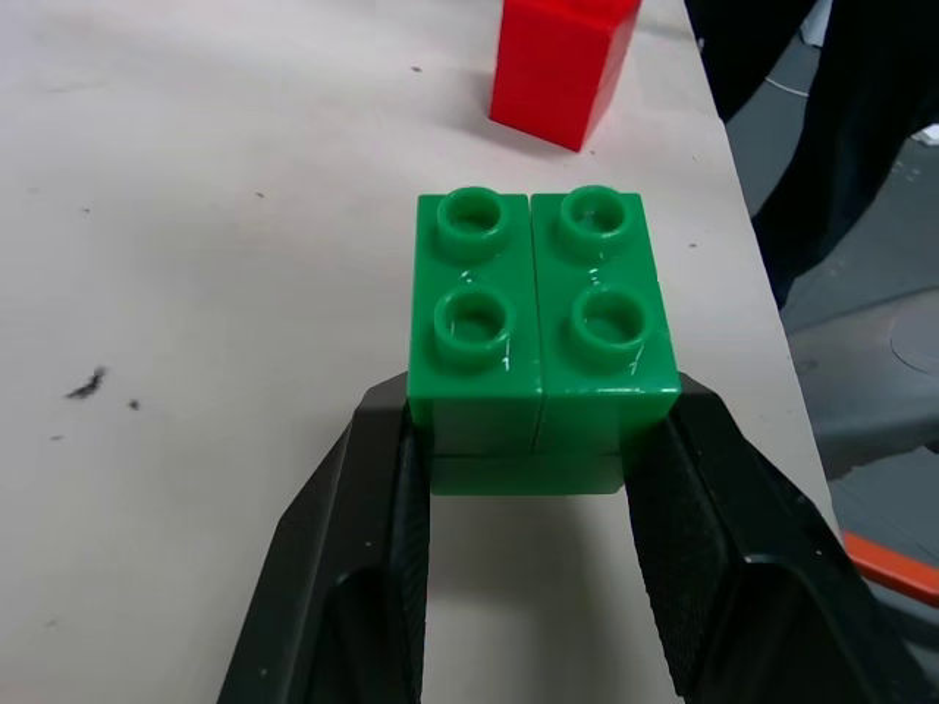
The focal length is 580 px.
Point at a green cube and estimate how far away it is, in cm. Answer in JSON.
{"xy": [474, 370], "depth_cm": 7.3}
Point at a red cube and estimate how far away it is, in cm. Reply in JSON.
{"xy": [562, 47], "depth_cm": 15.9}
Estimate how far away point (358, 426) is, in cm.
7.9
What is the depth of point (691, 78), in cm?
22.4
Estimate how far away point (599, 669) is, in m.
0.096
